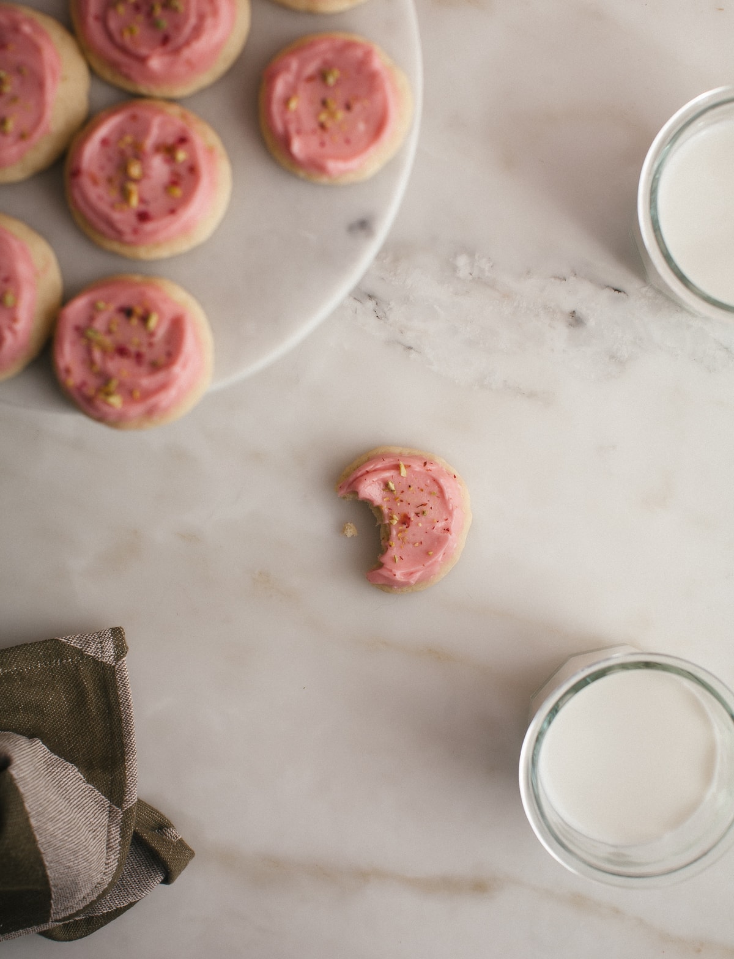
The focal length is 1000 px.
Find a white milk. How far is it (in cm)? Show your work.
Pixel: (629, 756)
Endpoints: (563, 817), (693, 695)
Span in pixels = √((693 - 563)² + (817 - 695)²) = 178 px
Physical span ≈ 7.2 cm
Distance from the camera = focal length · physical span / span in pixels = 1000 · 7.2 / 178 = 40.4 cm
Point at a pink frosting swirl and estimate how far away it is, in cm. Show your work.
Pixel: (126, 350)
Endpoints: (57, 325), (202, 375)
Span in pixels = √((202 - 57)² + (375 - 325)²) = 153 px
Physical span ≈ 5.0 cm
Distance from the camera = focal length · physical span / span in pixels = 1000 · 5.0 / 153 = 32.7 cm
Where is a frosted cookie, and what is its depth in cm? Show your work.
Pixel: (148, 178)
Endpoints: (67, 167), (230, 192)
Span in pixels = √((230 - 67)² + (192 - 167)²) = 165 px
Physical span ≈ 5.3 cm
Distance from the camera = focal length · physical span / span in pixels = 1000 · 5.3 / 165 = 32.1 cm
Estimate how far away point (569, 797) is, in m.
0.407
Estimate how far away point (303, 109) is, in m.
0.325
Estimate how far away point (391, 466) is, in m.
0.403
